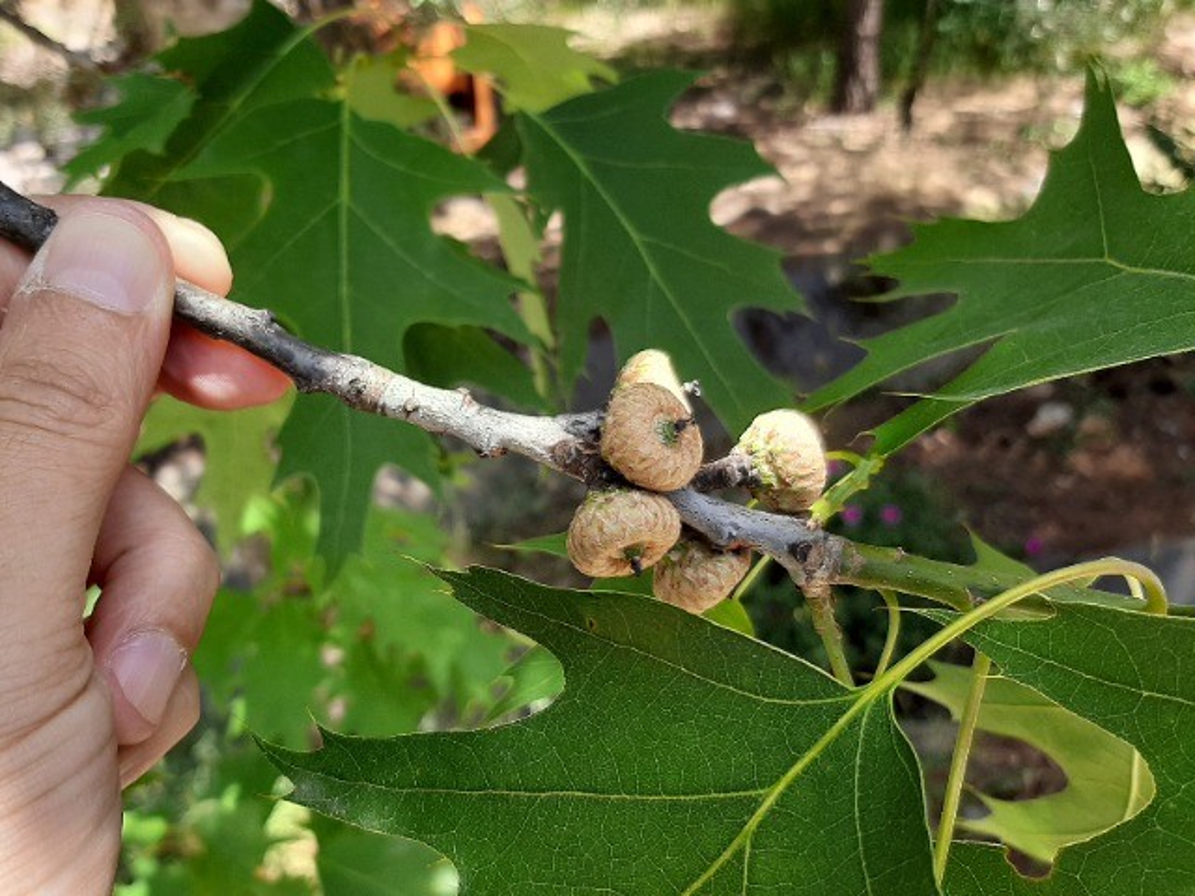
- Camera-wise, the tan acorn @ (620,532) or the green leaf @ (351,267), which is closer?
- The tan acorn, I think.
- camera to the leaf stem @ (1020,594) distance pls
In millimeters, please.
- Roughly 190 millimeters.
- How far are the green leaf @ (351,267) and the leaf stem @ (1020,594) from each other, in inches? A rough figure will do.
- Close to 5 inches.
